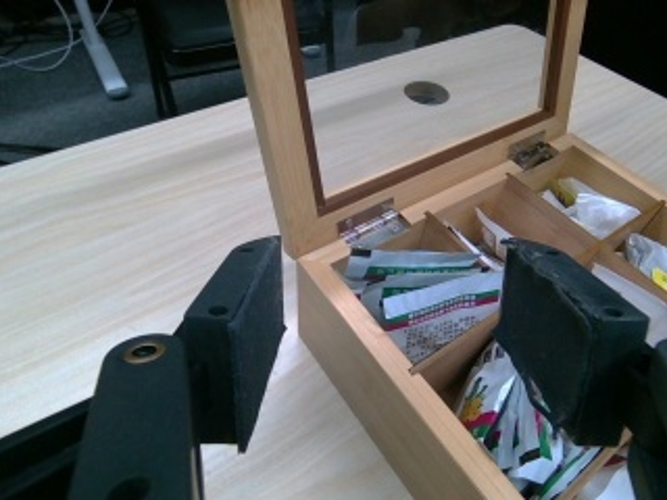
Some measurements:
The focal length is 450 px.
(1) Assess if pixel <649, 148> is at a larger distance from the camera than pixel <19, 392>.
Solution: Yes.
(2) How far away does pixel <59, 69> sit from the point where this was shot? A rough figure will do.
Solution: 164 cm.
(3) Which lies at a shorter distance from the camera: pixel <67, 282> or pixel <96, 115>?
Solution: Pixel <67, 282>.
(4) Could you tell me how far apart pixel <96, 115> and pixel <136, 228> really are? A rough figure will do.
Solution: 136 cm.
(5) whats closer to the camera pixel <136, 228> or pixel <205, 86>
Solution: Pixel <136, 228>.
